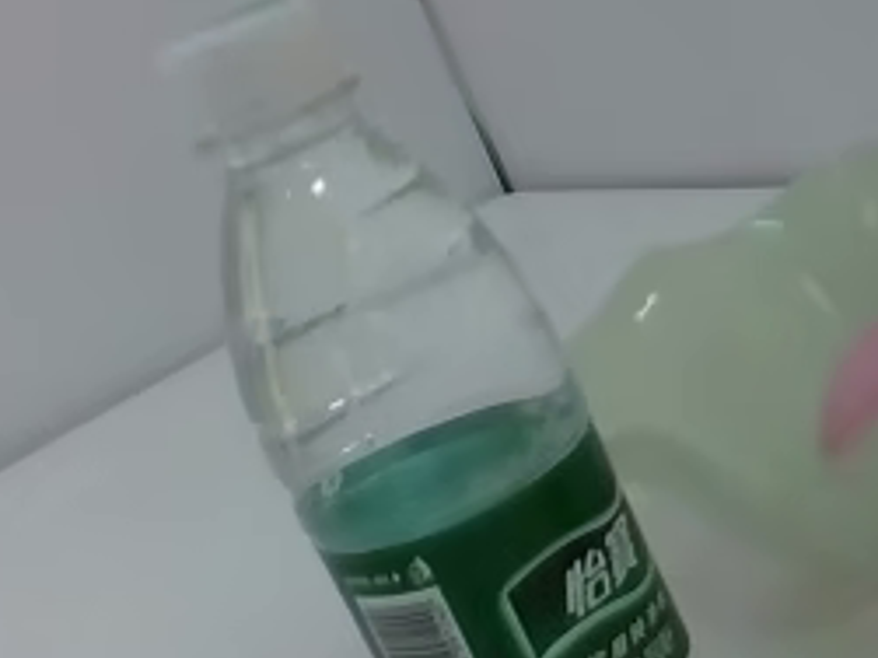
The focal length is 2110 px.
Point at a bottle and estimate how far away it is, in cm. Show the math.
Location: (411, 390)
Endpoints: (297, 505), (563, 372)
Size in pixels = √((563 − 297)² + (505 − 372)²) = 297 px
Actual size ≈ 5.6 cm
Distance = focal length × actual size ÷ size in pixels = 2110 × 5.6 ÷ 297 = 39.8 cm
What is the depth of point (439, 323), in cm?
39.2
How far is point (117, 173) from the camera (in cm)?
90.1
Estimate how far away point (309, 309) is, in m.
0.39
